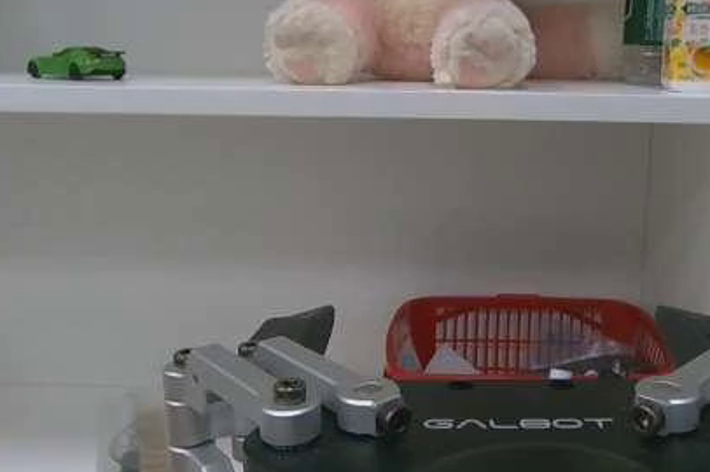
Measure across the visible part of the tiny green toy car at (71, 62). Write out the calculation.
Real span ≈ 7.5 cm
Edge pixels: (28, 62), (123, 62)
Span in the image = 123 - 28 = 95 px
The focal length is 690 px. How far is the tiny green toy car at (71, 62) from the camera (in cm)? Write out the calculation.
Depth = focal length × real span / span in the image = 690 × 7.5 / 95 = 54.5 cm
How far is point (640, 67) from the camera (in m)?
0.556
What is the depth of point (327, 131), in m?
0.706
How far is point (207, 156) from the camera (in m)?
0.712
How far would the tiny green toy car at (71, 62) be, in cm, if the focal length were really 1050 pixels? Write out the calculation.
Depth = focal length × real span / span in the image = 1050 × 7.5 / 95 = 82.9 cm
